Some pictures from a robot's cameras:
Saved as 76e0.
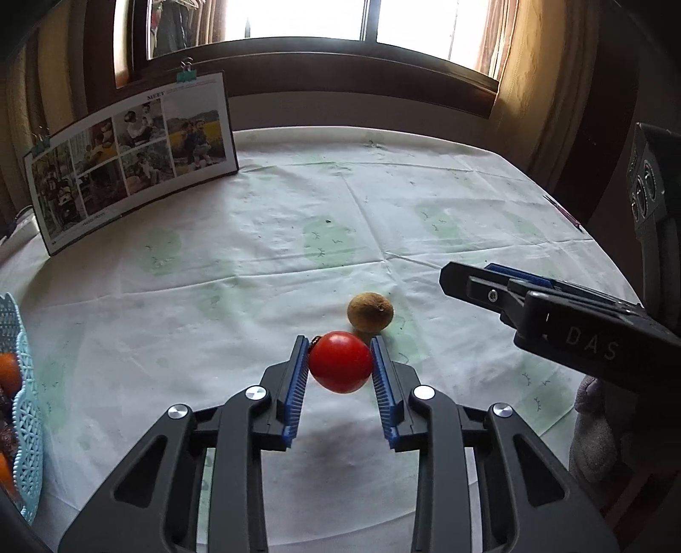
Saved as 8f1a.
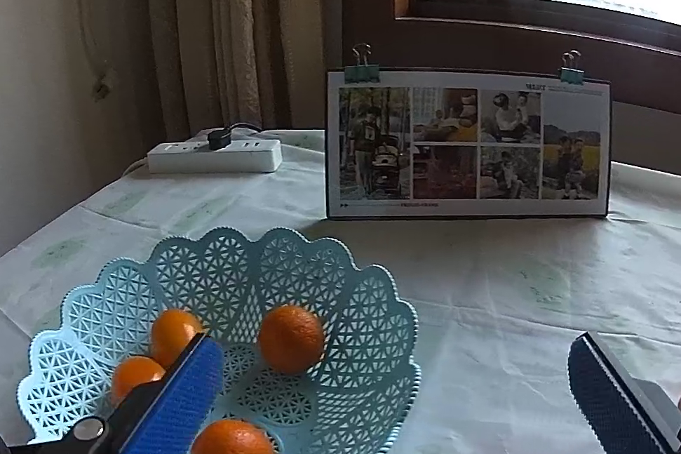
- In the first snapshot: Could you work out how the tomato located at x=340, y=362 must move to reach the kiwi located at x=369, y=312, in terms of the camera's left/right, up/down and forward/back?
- right by 17 millimeters; up by 15 millimeters; forward by 46 millimeters
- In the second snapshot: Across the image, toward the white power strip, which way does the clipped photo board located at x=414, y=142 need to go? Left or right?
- left
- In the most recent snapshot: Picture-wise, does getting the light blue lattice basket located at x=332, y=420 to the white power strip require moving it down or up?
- up
